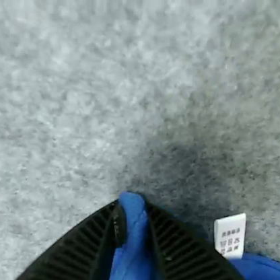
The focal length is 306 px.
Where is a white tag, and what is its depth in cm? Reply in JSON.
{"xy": [229, 235], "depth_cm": 13.3}
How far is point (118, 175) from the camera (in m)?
0.12
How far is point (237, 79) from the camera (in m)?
0.10
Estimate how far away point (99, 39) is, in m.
0.10
